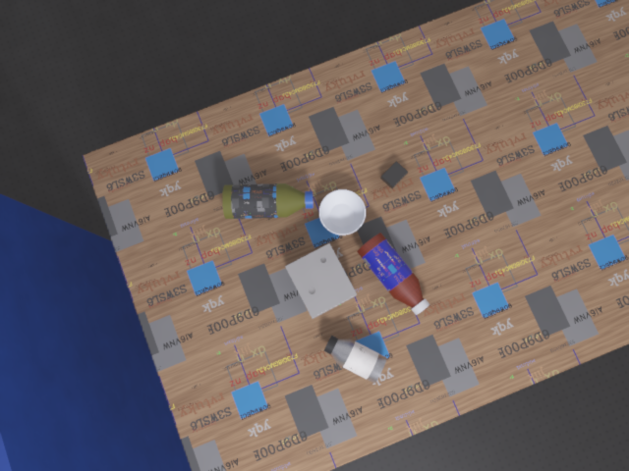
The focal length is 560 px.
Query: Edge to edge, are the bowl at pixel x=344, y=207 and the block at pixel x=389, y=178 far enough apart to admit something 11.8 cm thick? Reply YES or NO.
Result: NO
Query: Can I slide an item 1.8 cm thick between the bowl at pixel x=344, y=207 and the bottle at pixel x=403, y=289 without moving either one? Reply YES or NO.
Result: YES
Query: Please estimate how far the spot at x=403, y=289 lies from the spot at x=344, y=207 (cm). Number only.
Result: 18.7
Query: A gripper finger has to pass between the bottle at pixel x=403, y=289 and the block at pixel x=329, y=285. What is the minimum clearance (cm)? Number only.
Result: 3.7
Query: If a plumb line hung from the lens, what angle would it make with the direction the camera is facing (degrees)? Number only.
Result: 10
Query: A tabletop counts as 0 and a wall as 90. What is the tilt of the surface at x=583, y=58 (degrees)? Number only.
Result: 0
